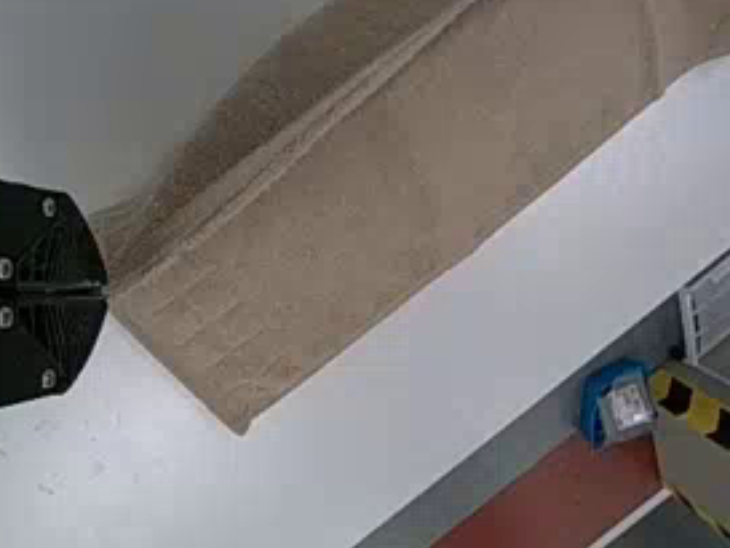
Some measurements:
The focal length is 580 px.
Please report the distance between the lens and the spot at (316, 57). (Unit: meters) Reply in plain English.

The camera is separated from the spot at (316, 57) by 0.33m.

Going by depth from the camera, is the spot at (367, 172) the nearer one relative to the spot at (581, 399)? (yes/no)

Yes.

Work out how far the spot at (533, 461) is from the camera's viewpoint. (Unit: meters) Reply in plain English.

The spot at (533, 461) sits 2.17m from the camera.

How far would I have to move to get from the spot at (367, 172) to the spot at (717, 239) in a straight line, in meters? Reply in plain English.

The 3D distance between the spot at (367, 172) and the spot at (717, 239) comes to 0.41m.

